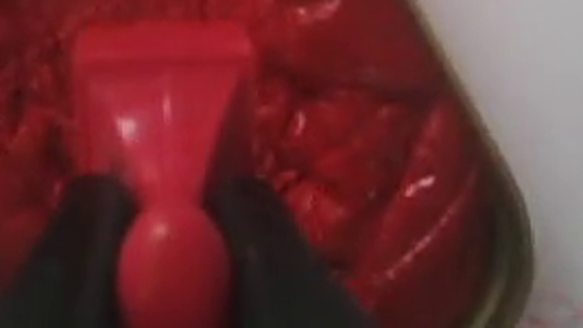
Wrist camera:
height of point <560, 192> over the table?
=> 0.00 metres
